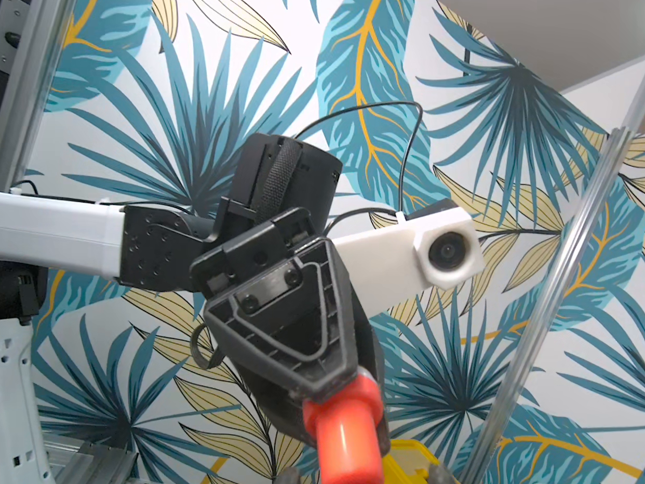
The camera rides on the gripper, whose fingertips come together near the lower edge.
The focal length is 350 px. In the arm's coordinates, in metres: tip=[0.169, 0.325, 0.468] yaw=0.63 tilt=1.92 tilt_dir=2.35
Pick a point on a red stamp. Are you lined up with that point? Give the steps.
Red stamp: pixel (346, 451)
Where the gripper would land if lowered straight down: (364, 482)
Gap right in the picture ≈ -0.008 m
Gap up in the picture ≈ 0.003 m
Picture right, in the arm's axes = (cos(yaw), sin(yaw)) = (cos(0.63), sin(0.63)) = (0.808, 0.589)
Picture up, in the arm's axes = (-sin(yaw), cos(yaw)) = (-0.589, 0.808)
Move = gap right * picture right + gap up * picture up = -0.008 * (0.808, 0.589) + 0.003 * (-0.589, 0.808) = (-0.008, -0.002) m
Target = tip + move = (0.169, 0.325) + (-0.008, -0.002) = (0.161, 0.323) m
Length of the move = sqrt((-0.008)^2 + (-0.002)^2) = 0.008 m
Lined up (within 0.02 m)? 0.008 < 0.02, so yes
